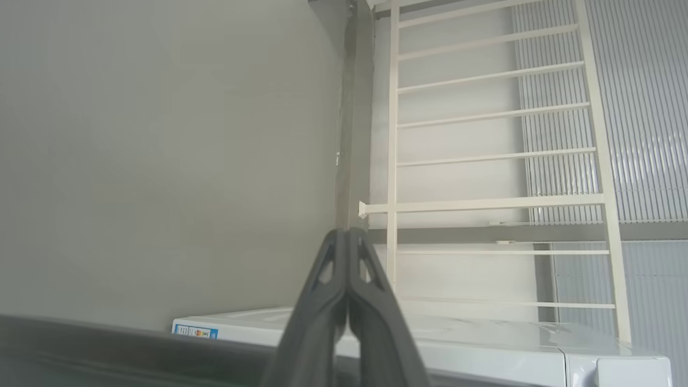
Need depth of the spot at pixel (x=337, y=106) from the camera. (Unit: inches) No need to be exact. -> Somewhere near 54 inches.
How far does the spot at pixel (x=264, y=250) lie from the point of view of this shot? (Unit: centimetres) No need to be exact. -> Looks like 90 centimetres.
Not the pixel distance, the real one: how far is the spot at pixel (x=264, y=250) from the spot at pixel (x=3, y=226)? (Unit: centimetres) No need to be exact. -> 53 centimetres
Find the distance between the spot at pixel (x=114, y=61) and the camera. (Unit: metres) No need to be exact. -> The depth is 0.58 metres.
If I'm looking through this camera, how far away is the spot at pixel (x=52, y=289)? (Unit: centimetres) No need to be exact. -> Looks like 48 centimetres.
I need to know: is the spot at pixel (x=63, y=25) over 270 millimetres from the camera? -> Yes.
